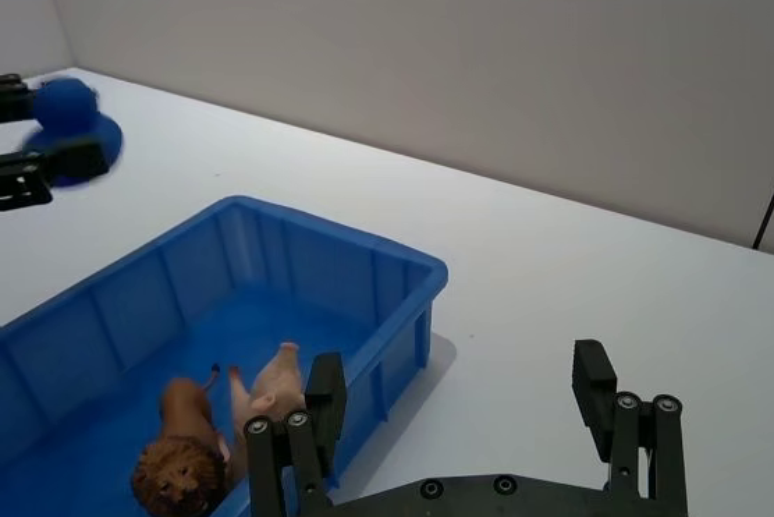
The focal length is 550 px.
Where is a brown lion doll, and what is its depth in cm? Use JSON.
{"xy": [177, 480], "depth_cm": 21.8}
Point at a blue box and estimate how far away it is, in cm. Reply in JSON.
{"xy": [252, 276], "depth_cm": 41.0}
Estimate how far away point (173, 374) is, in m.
0.340
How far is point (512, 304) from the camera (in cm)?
41.2
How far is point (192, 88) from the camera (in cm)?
72.4
